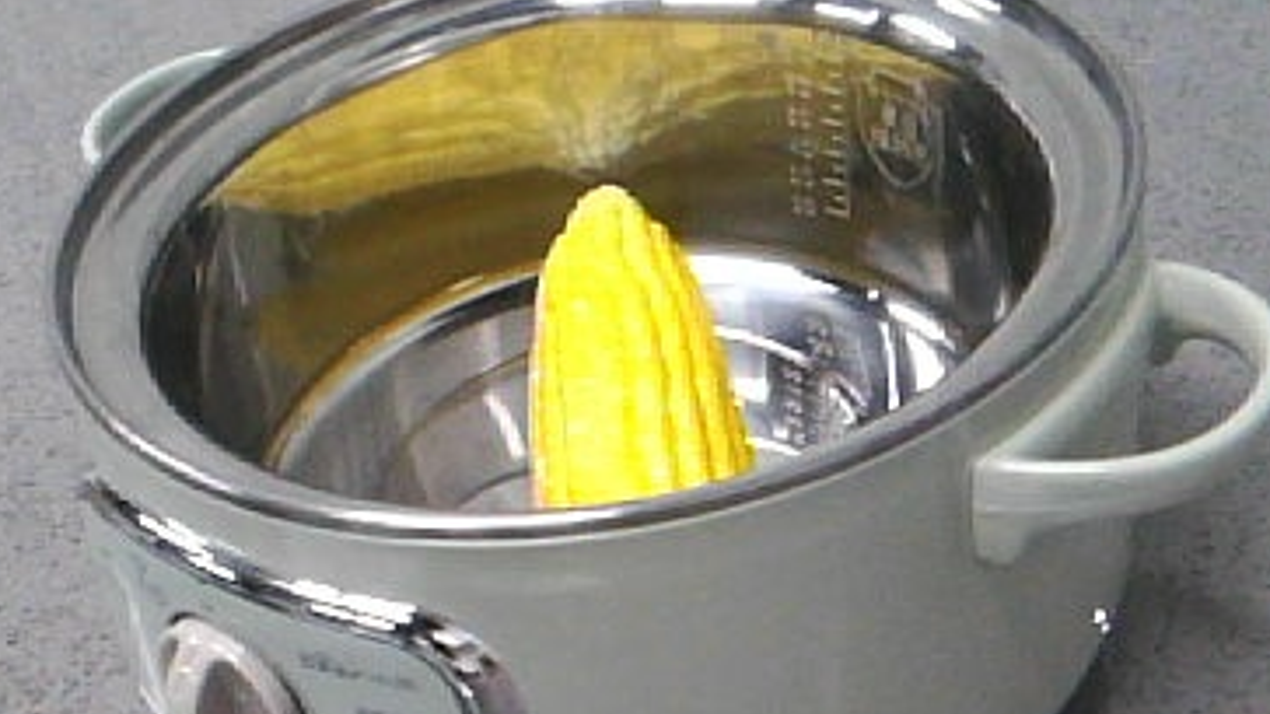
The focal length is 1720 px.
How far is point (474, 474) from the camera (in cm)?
47.5
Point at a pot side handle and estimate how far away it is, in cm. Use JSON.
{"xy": [1023, 491], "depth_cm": 31.1}
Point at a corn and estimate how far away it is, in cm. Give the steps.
Position in the image: (635, 414)
Edges: (532, 359), (710, 324)
Size in the image = √((710 − 532)² + (359 − 324)²) = 181 px
Physical size ≈ 4.4 cm
Distance = focal length × physical size / size in the image = 1720 × 4.4 / 181 = 41.8 cm
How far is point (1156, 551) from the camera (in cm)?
46.1
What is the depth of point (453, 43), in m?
0.455
